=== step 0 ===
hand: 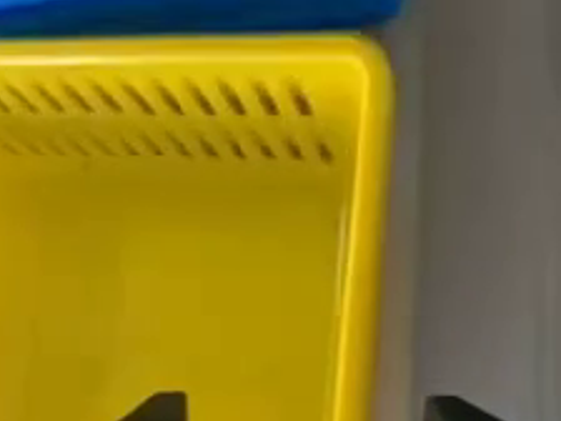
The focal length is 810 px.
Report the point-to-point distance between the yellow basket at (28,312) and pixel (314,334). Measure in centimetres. Roughly 8.4 cm in a straight line.
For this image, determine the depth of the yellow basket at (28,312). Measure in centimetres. It's about 23.0 cm away.
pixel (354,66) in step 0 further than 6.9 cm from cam yep
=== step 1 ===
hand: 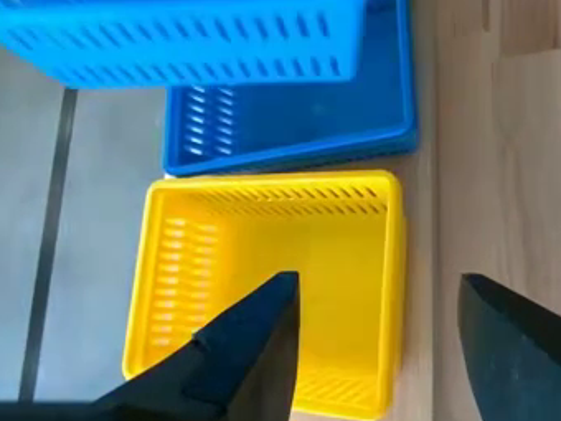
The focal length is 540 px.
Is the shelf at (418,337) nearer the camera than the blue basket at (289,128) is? yep
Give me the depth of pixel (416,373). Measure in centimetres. Maybe 28.5 cm.
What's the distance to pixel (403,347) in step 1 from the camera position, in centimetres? Approximately 29.1 cm.
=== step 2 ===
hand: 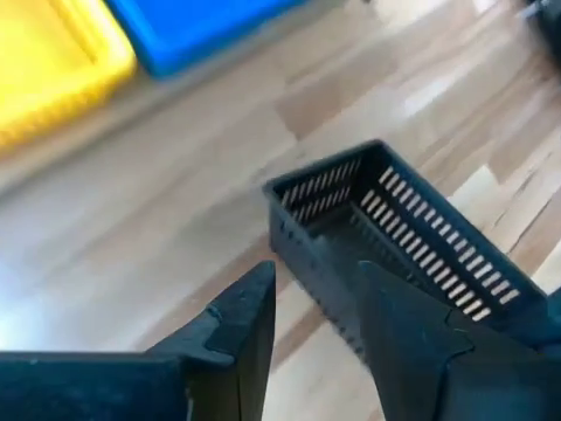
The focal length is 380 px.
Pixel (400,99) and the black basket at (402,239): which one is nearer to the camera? The black basket at (402,239), I think.
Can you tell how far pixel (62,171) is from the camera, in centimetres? It's roughly 25.9 cm from the lens.
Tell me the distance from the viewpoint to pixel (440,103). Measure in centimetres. I'd say 39.0 cm.
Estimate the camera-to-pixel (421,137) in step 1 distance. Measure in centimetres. Roughly 31.1 cm from the viewpoint.
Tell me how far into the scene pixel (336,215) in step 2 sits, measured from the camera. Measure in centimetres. I'd say 32.1 cm.
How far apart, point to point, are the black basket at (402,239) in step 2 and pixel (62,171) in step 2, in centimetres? 25.6 cm or so.
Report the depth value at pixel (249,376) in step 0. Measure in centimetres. Close to 21.0 cm.
